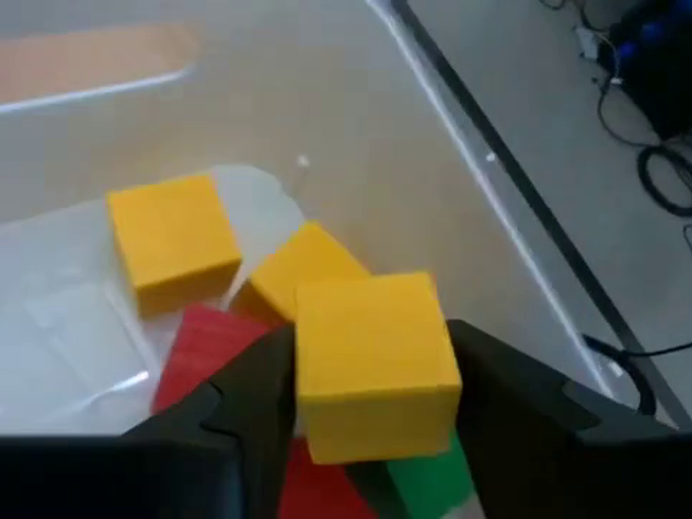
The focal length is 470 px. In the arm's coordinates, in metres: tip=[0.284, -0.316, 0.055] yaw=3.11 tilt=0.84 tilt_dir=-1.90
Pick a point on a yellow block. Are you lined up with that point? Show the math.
Yellow block: pixel (376, 372)
Going straight down, the gripper lands at: (370, 340)
Gap right in the image ~ -0.008 m
Gap up in the image ~ -0.011 m
Image right, in the arm's axes = (cos(yaw), sin(yaw)) = (cos(3.11), sin(3.11)) = (-1.000, 0.032)
Image up, in the arm's axes = (-sin(yaw), cos(yaw)) = (-0.032, -1.000)
Move = gap right * image right + gap up * image up = -0.008 * (-1.000, 0.032) + (-0.011) * (-0.032, -1.000) = (0.008, 0.011) m
Target = tip + move = (0.284, -0.316) + (0.008, 0.011) = (0.292, -0.305) m
Length of the move = sqrt(0.008**2 + 0.011**2) = 0.014 m
Lined up (within 0.02 m)? 0.014 < 0.02, so yes
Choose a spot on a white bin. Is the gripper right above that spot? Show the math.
White bin: pixel (303, 100)
Going straight down, the gripper lands at: (370, 340)
Gap right in the image ~ -0.016 m
Gap up in the image ~ 0.075 m
Image right, in the arm's axes = (cos(yaw), sin(yaw)) = (cos(3.11), sin(3.11)) = (-1.000, 0.032)
Image up, in the arm's axes = (-sin(yaw), cos(yaw)) = (-0.032, -1.000)
Move = gap right * image right + gap up * image up = -0.016 * (-1.000, 0.032) + 0.075 * (-0.032, -1.000) = (0.014, -0.076) m
Target = tip + move = (0.284, -0.316) + (0.014, -0.076) = (0.298, -0.392) m
Length of the move = sqrt(0.014**2 + (-0.076)**2) = 0.077 m
Lined up (within 0.02 m)? 0.077 >= 0.02, so no
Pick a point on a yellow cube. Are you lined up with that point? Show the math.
Yellow cube: pixel (313, 258)
Going straight down, the gripper lands at: (370, 340)
Gap right in the image ~ -0.007 m
Gap up in the image ~ 0.031 m
Image right, in the arm's axes = (cos(yaw), sin(yaw)) = (cos(3.11), sin(3.11)) = (-1.000, 0.032)
Image up, in the arm's axes = (-sin(yaw), cos(yaw)) = (-0.032, -1.000)
Move = gap right * image right + gap up * image up = -0.007 * (-1.000, 0.032) + 0.031 * (-0.032, -1.000) = (0.006, -0.031) m
Target = tip + move = (0.284, -0.316) + (0.006, -0.031) = (0.290, -0.347) m
Length of the move = sqrt(0.006**2 + (-0.031)**2) = 0.032 m
Lined up (within 0.02 m)? 0.032 >= 0.02, so no
